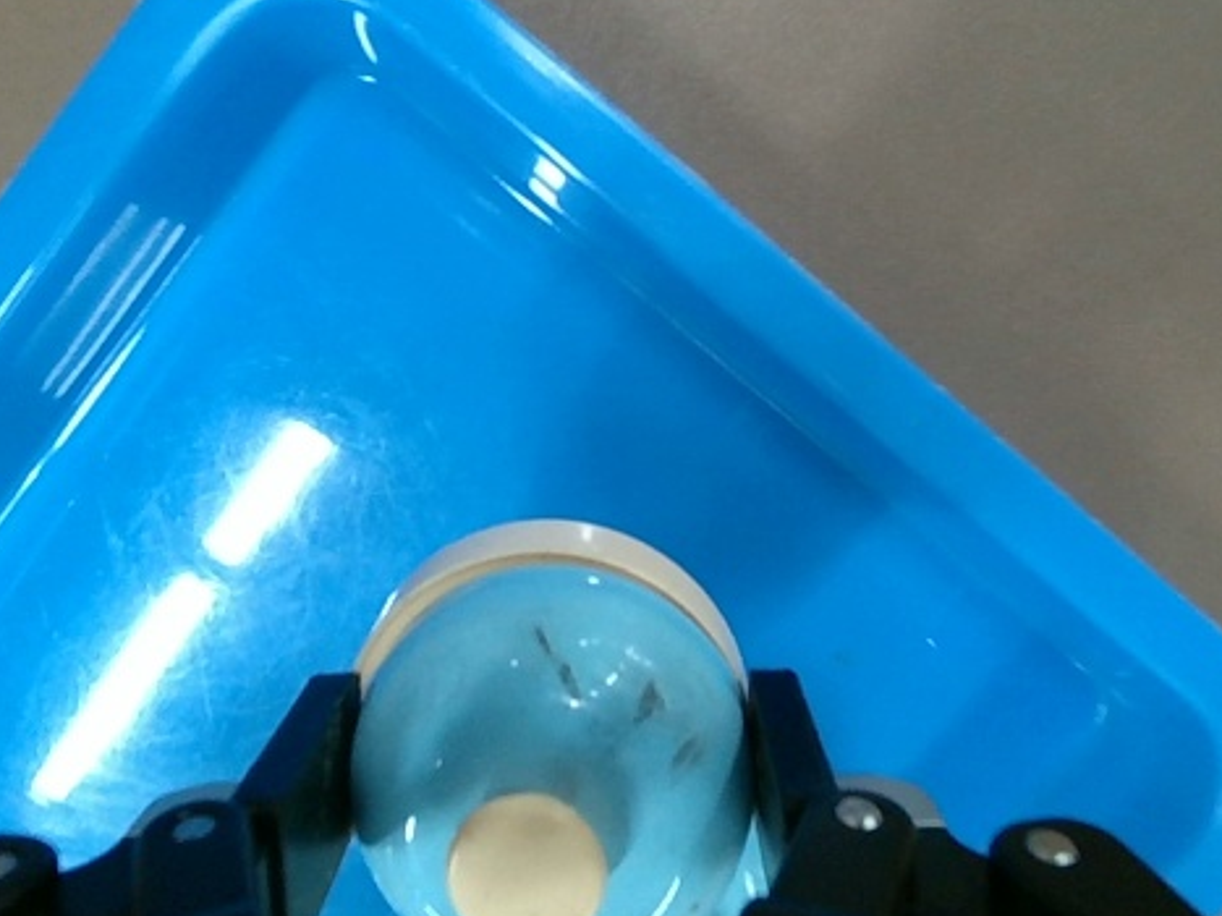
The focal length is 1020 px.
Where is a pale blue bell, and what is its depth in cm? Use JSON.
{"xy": [550, 723], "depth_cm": 13.0}
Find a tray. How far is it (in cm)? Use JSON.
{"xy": [171, 393], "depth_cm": 21.4}
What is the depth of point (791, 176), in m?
0.21
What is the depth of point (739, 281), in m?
0.18
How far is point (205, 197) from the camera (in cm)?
20.0
